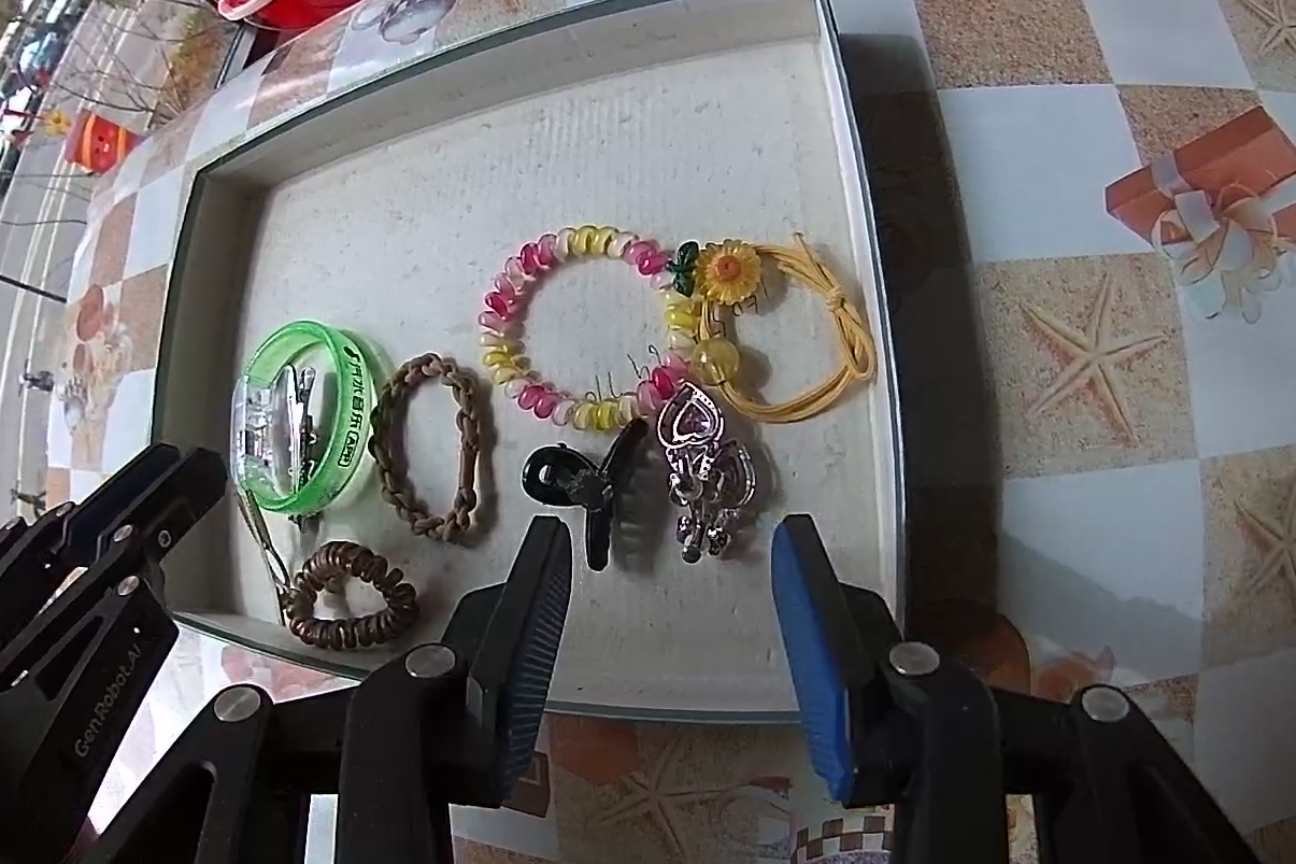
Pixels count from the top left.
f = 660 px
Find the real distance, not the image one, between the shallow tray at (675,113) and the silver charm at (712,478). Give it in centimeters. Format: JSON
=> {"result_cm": 12.1}
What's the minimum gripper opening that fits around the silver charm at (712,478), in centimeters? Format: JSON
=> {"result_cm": 2.3}
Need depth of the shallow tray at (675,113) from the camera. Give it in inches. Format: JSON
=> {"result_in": 8.3}
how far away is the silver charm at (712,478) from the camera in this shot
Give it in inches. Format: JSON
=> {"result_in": 7.0}
